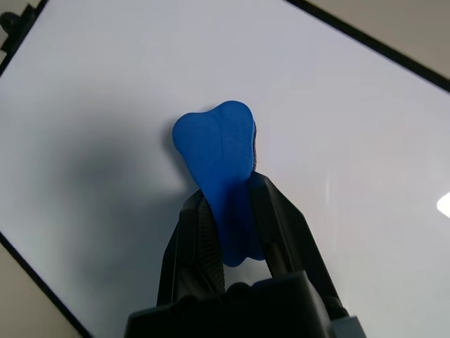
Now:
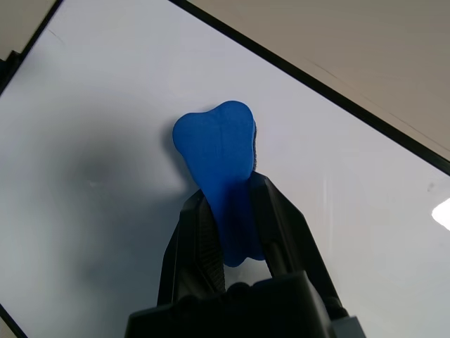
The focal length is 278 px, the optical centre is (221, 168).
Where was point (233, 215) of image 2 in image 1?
moved
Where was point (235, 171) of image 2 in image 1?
moved
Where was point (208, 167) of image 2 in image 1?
moved
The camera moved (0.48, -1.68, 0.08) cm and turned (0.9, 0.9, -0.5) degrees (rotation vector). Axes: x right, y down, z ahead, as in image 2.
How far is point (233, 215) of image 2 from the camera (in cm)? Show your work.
Same point in image 1: it moved, so can't triangulate
Depth ≈ 12.9 cm
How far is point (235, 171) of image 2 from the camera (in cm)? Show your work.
Same point in image 1: it moved, so can't triangulate
Depth ≈ 13.0 cm
